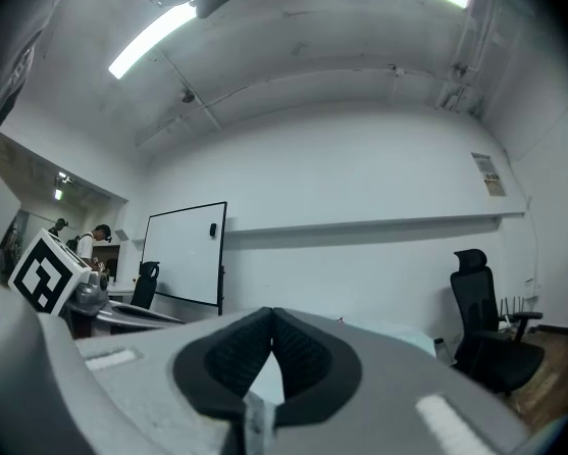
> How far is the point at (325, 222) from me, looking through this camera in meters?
1.25
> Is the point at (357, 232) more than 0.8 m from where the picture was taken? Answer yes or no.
Yes
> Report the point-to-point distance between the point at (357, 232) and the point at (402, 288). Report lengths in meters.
0.63
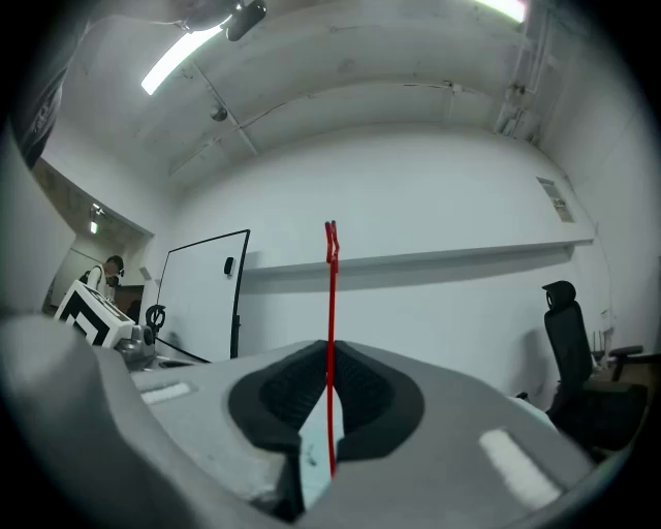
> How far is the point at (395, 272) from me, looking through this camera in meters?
1.00
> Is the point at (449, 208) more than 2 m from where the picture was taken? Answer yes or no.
No
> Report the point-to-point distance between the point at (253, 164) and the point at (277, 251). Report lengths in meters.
1.42
